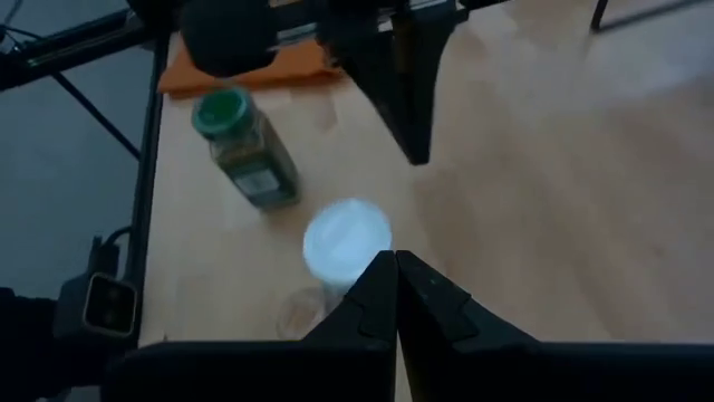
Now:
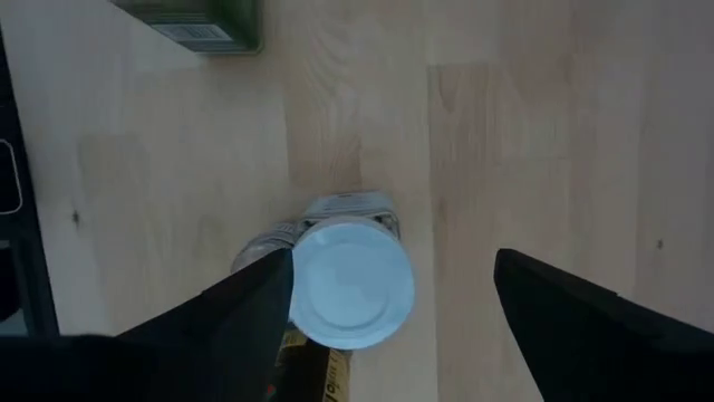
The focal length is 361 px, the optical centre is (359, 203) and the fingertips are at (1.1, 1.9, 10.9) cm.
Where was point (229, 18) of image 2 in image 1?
[275, 167]
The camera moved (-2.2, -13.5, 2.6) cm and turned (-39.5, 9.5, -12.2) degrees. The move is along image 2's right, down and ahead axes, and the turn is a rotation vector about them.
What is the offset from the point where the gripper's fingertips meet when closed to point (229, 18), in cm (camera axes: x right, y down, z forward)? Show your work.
Match in image 1: (275, 167)
Lens distortion: small
With the camera's turn undone = (275, 167) rotated by (39.5, -9.5, 12.2) degrees = (202, -216)
Disparity in y = -216 - 18 = -234 px
Pixels from centre = -216 - 203 = -419 px
Depth = (focal length × move down - pixels from centre × move ahead) / disparity = (361 × (-13.5) - (-419) × 2.6) / (-234) = (-4873.5 - (-1089.4)) / (-234) = -3784.1 / (-234) = 16.2 cm
Right of the camera = (x - centre x) × depth / focal length = (229 - 359) × 16.2 / 361 = -5.8 cm
Down from the camera = (y - centre y) × depth / focal length = (18 - 203) × 16.2 / 361 = -8.3 cm
From the fingertips = (right, down, depth) - fingertips = (-5.8, -8.3, 16.2) - (1.1, 1.9, 10.9) = (-6.9, -10.2, 5.3) cm
Between the fingers? no
